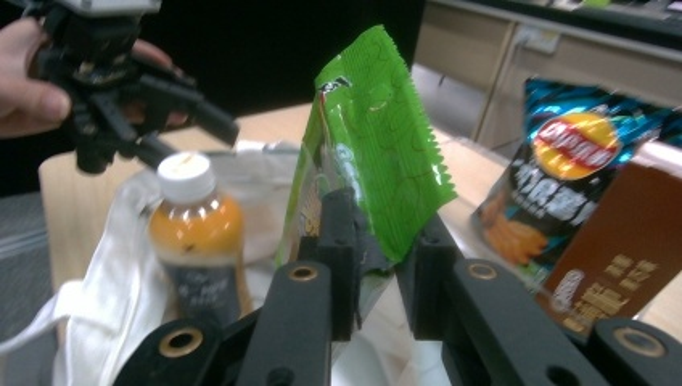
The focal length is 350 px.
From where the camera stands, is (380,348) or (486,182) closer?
(380,348)

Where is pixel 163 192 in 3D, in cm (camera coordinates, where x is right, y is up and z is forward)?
(-10.3, 0.1, 20.3)

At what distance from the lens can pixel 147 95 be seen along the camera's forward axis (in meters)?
0.277

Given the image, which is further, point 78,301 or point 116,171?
point 116,171

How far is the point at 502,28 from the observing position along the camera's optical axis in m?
1.535

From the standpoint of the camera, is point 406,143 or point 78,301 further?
point 78,301

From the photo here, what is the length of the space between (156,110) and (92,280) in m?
0.148

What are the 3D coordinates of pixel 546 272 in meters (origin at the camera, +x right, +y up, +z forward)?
(0.184, -0.071, 0.311)

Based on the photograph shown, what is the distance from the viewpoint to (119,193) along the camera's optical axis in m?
0.277

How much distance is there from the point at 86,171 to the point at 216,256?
6.90 inches

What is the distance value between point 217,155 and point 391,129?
8.85 inches

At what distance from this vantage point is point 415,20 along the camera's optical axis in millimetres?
1368

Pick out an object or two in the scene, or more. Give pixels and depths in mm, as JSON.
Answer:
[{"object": "crinkly green foil snack packet", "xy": [378, 161], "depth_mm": 102}]

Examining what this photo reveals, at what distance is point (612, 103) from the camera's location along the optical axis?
28.1 cm

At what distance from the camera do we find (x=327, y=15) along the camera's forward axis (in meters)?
1.443

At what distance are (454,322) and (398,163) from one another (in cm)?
4.1

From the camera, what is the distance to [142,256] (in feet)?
0.821

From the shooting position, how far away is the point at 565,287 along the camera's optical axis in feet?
0.830
